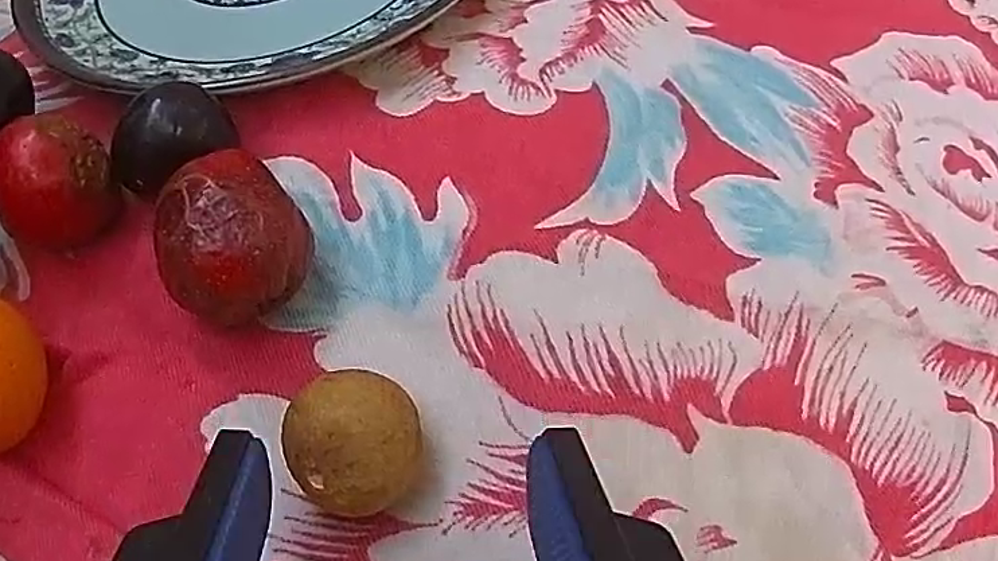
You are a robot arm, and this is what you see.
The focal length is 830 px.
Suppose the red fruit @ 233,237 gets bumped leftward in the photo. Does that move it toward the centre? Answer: no
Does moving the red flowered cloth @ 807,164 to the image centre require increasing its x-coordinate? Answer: no
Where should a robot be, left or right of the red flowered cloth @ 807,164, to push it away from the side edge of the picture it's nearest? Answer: right
